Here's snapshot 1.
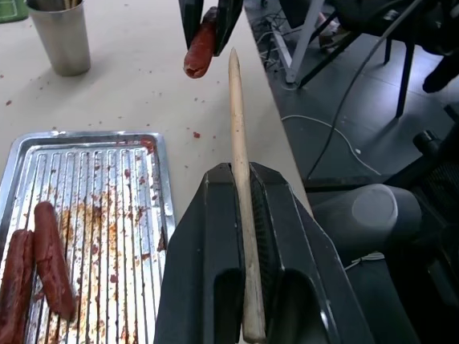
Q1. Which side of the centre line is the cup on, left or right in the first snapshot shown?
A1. Left

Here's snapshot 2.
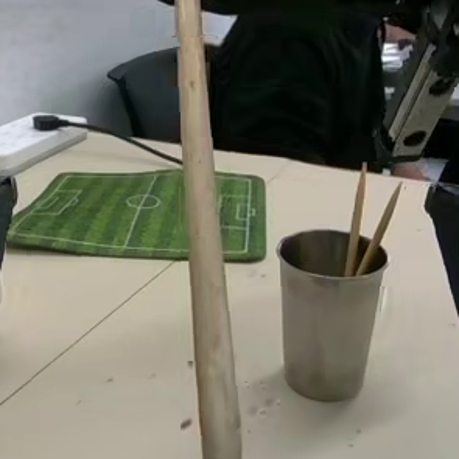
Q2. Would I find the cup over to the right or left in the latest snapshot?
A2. Right

